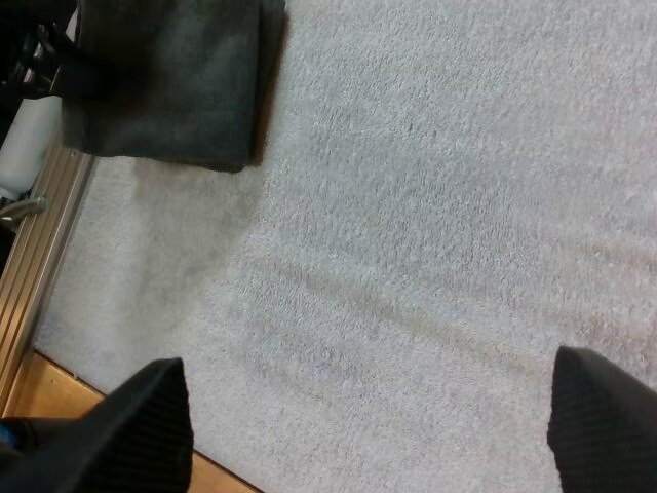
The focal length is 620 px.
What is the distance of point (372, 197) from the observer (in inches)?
17.53

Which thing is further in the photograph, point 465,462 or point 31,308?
point 31,308

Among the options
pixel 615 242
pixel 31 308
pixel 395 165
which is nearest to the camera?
pixel 615 242

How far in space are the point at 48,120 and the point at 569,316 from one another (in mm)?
1046

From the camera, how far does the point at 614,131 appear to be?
1.182 ft

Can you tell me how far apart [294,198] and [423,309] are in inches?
5.73

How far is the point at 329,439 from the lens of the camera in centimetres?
41.9

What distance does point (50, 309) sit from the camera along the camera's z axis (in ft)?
2.071

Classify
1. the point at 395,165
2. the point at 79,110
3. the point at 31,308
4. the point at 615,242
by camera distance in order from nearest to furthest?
the point at 615,242, the point at 395,165, the point at 79,110, the point at 31,308

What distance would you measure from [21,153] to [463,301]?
0.993m

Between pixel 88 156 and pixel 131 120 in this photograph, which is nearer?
pixel 131 120

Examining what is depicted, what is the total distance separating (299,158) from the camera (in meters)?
0.493

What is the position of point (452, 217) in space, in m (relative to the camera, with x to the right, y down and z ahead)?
(0.075, -0.025, 0.406)

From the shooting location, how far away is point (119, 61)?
1.745 feet

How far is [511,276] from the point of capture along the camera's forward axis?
0.375m

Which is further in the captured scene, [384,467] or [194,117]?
[194,117]

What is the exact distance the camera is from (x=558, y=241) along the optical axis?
363mm

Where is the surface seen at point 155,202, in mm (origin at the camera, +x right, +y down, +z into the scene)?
(-166, -49, 577)

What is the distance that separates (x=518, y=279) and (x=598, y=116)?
10.6cm

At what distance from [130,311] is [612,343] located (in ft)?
1.310

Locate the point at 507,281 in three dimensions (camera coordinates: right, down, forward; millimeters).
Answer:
(103, 15, 375)

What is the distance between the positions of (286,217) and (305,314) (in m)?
0.081

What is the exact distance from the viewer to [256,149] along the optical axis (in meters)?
0.521
